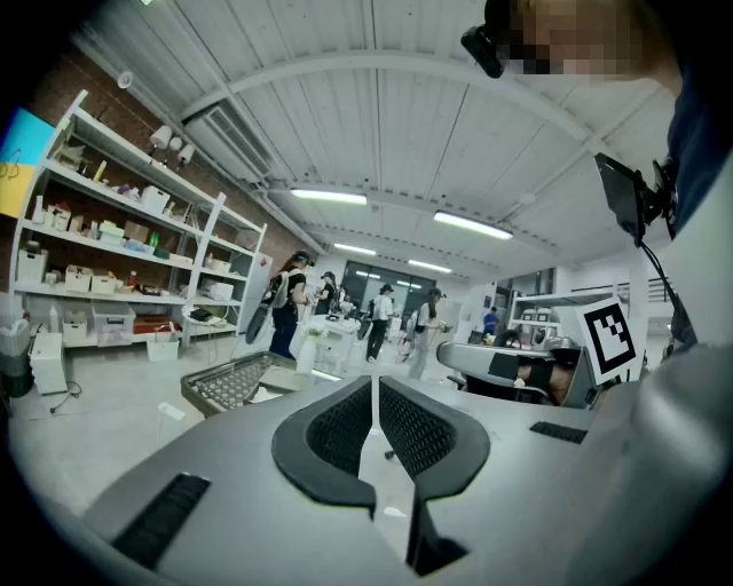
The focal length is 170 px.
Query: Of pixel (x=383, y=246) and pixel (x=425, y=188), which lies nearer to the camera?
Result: pixel (x=425, y=188)
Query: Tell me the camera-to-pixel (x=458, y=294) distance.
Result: 5.46 m
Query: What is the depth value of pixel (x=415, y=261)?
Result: 4.68 m
